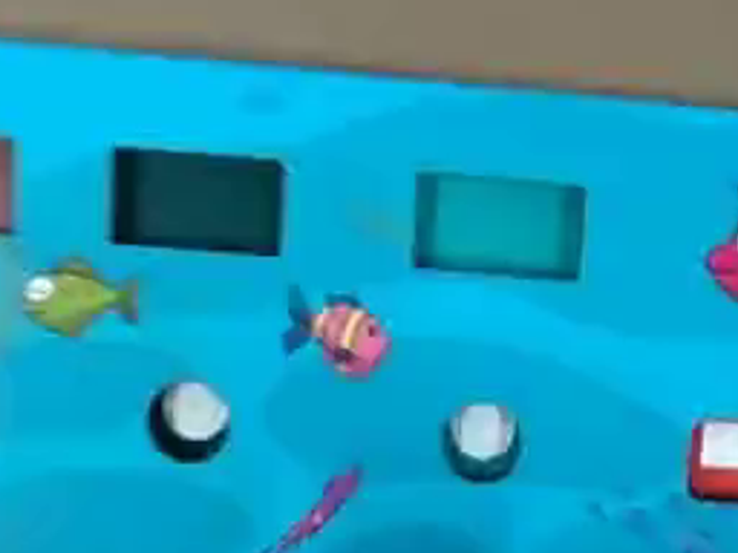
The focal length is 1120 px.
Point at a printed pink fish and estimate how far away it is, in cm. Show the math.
Location: (347, 329)
Opposite edges: (290, 327), (389, 343)
Apparent size = sqrt((389 - 290)^2 + (343 - 327)^2) = 100 px
Real size ≈ 1.5 cm
Depth = focal length * real size / apparent size = 1120 * 1.5 / 100 = 16.8 cm
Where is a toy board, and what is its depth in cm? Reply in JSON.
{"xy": [456, 473], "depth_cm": 17.6}
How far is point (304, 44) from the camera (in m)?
0.167
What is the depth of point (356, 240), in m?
0.169
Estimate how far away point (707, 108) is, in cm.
17.0
